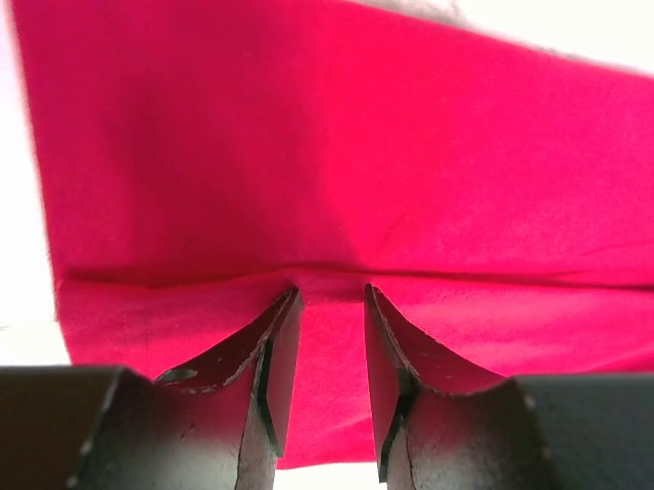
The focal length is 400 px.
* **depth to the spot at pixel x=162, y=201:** 0.115 m
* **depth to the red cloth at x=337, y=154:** 0.122 m
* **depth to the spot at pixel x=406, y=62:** 0.112 m
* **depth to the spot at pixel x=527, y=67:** 0.123 m
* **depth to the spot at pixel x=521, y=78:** 0.124 m
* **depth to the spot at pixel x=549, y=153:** 0.142 m
